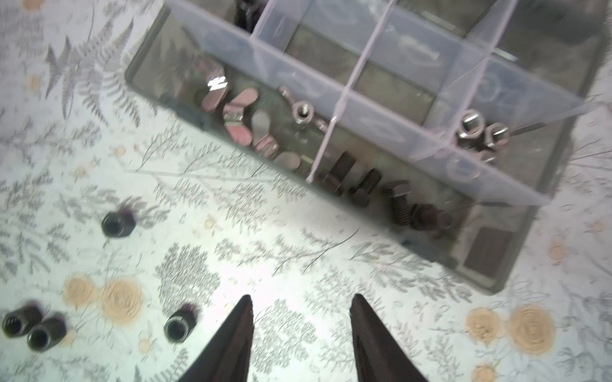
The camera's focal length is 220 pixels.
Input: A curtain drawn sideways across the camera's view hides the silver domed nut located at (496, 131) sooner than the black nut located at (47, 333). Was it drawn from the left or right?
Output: right
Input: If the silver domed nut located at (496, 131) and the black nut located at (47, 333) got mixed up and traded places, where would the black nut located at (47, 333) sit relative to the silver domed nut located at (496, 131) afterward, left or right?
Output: right
